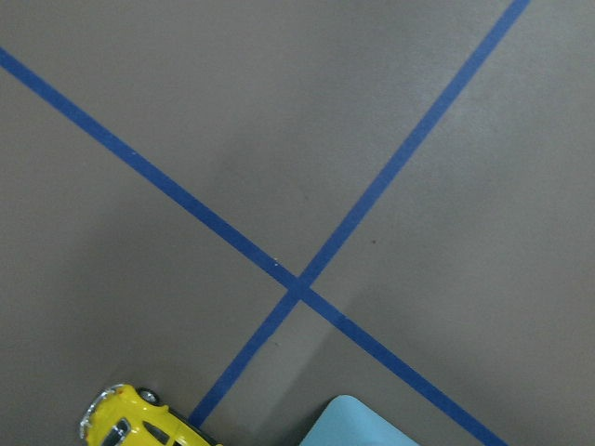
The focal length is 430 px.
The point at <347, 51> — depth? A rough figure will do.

30 centimetres, roughly.

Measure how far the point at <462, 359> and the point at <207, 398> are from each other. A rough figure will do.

They're about 18 centimetres apart.

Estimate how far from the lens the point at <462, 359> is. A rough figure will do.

It's 31 centimetres away.

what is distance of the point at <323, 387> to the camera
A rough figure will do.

Its depth is about 30 centimetres.

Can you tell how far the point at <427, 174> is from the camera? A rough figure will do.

It's 30 centimetres away.

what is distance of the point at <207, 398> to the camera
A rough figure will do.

Roughly 29 centimetres.

